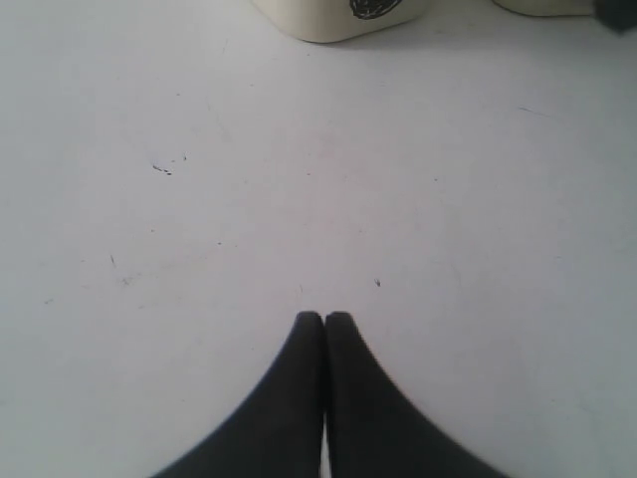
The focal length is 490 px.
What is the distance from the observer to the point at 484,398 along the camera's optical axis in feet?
0.650

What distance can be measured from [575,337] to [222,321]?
0.157 m

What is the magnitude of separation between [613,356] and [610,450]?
0.044 m

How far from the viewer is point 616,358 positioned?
0.215 metres

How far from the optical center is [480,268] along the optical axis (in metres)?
0.242

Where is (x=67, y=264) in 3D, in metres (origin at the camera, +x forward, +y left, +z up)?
(0.227, 0.114, -0.022)

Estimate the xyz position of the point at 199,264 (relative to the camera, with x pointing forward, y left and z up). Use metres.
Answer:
(0.231, 0.055, -0.022)

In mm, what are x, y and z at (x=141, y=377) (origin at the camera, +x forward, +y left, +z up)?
(193, 68, -63)

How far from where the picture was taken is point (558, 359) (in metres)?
0.212

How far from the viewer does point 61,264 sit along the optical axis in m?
0.226

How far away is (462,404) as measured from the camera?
196 millimetres

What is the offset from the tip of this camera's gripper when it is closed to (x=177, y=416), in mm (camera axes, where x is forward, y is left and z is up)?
(64, 53, -43)

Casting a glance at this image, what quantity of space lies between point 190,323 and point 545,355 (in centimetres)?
15.4

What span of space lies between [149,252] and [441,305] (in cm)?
13.9

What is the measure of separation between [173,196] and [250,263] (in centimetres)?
6.0

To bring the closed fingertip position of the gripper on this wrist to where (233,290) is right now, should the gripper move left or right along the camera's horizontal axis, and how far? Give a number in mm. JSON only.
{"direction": "left", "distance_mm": 39}

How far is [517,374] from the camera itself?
0.677 ft

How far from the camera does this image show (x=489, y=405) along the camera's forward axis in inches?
7.74

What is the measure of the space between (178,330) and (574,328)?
17.6cm

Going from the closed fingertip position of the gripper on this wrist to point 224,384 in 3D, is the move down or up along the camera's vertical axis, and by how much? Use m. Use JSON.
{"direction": "down", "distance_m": 0.034}

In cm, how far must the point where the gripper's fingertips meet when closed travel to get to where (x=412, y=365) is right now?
9.9

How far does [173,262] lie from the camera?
23.1 cm
